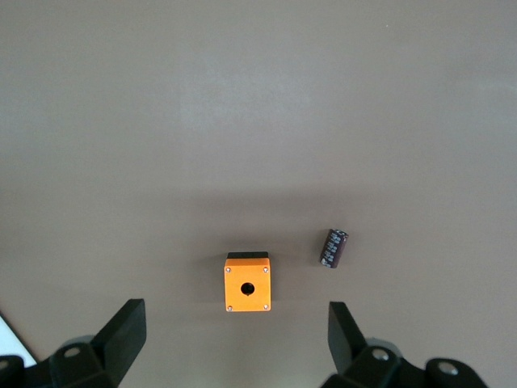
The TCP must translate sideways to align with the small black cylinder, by 13.9 centimeters to the right.
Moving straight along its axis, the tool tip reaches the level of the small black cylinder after 35.7 centimeters.
